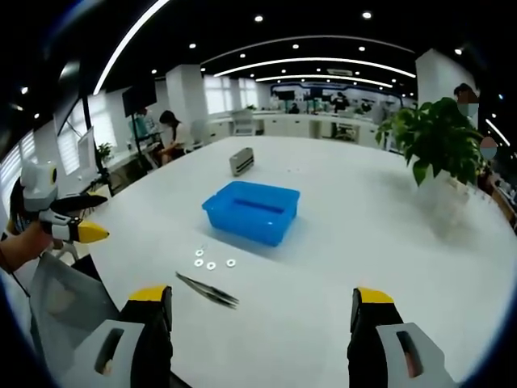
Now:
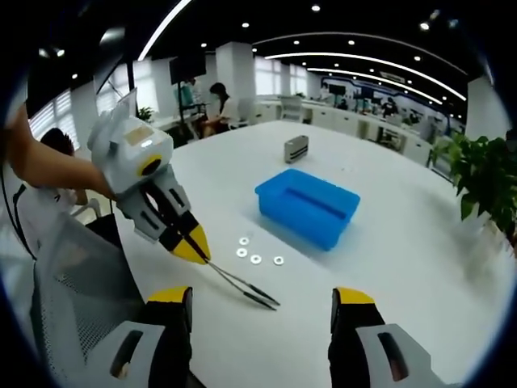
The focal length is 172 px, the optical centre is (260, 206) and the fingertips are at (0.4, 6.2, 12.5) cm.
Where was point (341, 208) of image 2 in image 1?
[282, 206]
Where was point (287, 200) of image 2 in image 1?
[234, 209]
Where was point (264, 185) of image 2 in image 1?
[210, 200]
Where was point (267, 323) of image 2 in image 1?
[230, 319]
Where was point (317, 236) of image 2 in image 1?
[264, 235]
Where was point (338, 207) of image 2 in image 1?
[280, 205]
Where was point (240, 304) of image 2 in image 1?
[204, 305]
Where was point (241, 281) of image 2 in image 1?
[202, 285]
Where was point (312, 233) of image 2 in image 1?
[257, 233]
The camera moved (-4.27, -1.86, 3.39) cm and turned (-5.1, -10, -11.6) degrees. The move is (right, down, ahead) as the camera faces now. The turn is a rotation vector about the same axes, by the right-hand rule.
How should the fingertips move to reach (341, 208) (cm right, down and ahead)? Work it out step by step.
Same point in image 1: (282, 206)
Lens distortion: too large to triangulate
Depth ≈ 31.5 cm
Right of the camera ≈ 16.1 cm
Down from the camera ≈ 0.5 cm
Offset = (right, down, depth) − fingertips = (16.1, 0.5, 31.5) − (0.4, 6.2, 12.5) = (15.7, -5.7, 19.0) cm
Would closing now pinch that exact spot? no
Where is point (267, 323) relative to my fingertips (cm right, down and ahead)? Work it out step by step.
Same point in image 1: (230, 319)
Lens distortion: too large to triangulate
Depth ≈ 17.2 cm
Right of the camera ≈ 0.9 cm
Down from the camera ≈ 14.2 cm
Offset = (right, down, depth) − fingertips = (0.9, 14.2, 17.2) − (0.4, 6.2, 12.5) = (0.5, 8.0, 4.7) cm
Would closing now pinch that exact spot? no
